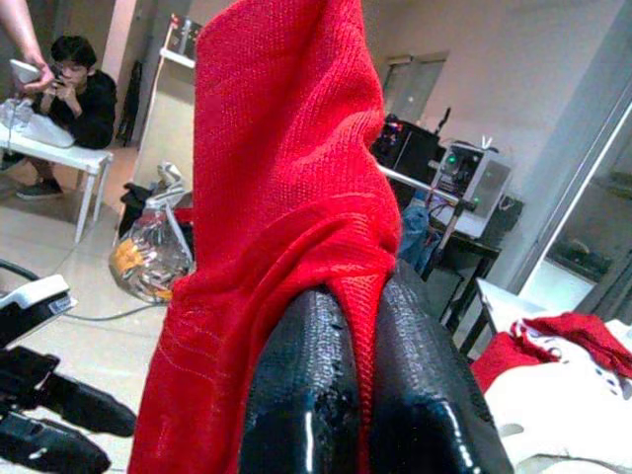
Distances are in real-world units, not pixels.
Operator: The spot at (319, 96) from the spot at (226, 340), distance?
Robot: Around 2.6 inches.
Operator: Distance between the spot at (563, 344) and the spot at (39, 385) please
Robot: Around 30.8 inches.
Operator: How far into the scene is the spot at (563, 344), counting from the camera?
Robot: Around 28.2 inches.
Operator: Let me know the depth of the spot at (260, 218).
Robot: Around 4.1 inches.
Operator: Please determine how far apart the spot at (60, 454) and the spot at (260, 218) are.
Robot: Around 8.8 inches.
